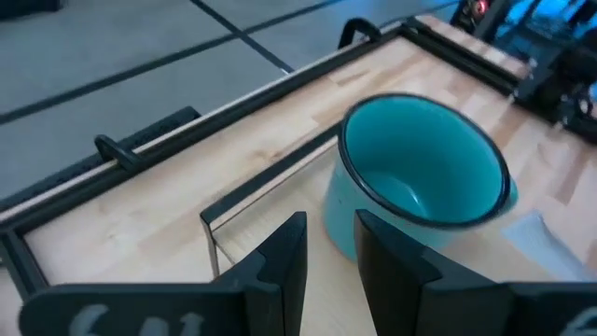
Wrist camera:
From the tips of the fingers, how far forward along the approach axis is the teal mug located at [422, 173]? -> about 14.0 cm
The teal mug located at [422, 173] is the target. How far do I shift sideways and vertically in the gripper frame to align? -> 9.0 cm right, 3.2 cm down
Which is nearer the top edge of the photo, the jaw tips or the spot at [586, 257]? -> the jaw tips
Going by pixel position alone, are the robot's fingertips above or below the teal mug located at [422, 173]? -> below
